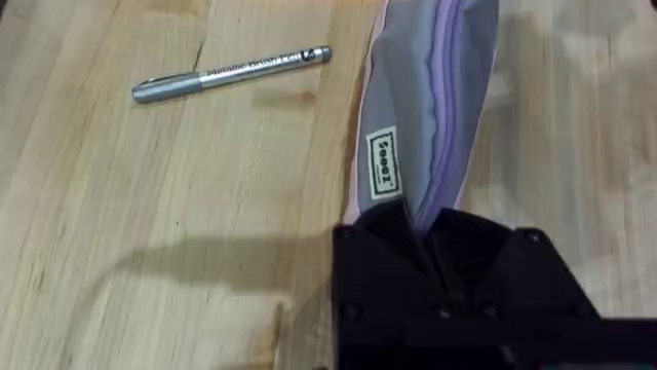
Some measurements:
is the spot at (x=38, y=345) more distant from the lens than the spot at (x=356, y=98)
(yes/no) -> no
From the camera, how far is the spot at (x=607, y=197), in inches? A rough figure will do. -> It's roughly 11 inches from the lens.
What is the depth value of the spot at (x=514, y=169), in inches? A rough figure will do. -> Depth: 11 inches.
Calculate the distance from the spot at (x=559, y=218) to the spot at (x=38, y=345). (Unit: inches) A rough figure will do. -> Somewhere around 14 inches.
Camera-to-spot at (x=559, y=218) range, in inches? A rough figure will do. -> 11 inches or so.
